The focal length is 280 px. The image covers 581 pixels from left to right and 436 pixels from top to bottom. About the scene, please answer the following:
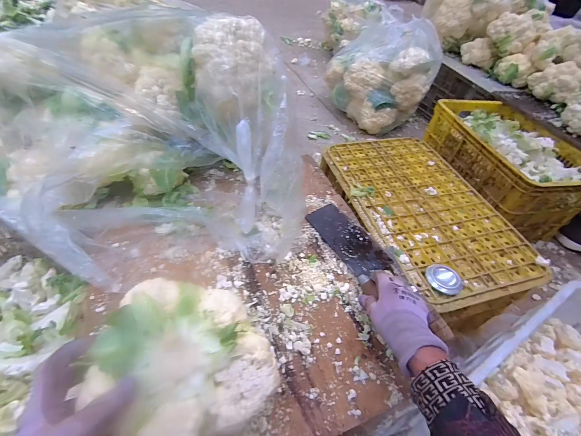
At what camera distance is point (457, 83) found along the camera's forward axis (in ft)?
4.978

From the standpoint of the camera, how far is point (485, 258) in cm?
58.9

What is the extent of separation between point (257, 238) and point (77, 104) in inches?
15.14

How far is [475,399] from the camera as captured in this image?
11.72 inches

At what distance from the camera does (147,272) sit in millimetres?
481

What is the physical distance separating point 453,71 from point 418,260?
1449mm

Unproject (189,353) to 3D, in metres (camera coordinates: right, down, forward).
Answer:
(-0.103, 0.139, 0.290)

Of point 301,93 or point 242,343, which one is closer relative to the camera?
point 242,343

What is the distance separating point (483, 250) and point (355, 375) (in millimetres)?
404

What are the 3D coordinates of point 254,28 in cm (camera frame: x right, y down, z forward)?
(-6.2, -32.8, 49.0)

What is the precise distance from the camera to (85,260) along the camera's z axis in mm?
446

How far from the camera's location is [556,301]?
0.563 meters

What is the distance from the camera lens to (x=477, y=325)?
678 millimetres

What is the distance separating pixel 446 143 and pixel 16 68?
4.110ft

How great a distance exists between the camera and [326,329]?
447 mm

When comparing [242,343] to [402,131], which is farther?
[402,131]

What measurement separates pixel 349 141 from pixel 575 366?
3.683 feet

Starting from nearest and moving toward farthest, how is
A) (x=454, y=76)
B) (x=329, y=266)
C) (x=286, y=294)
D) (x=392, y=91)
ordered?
(x=286, y=294) → (x=329, y=266) → (x=392, y=91) → (x=454, y=76)

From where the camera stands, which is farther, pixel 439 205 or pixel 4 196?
pixel 439 205

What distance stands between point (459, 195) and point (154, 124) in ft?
2.366

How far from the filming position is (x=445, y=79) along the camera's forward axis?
5.272 feet

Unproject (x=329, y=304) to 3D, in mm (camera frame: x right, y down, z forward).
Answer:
(65, 145, 474)

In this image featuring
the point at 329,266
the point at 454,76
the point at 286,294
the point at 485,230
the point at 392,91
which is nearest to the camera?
the point at 286,294
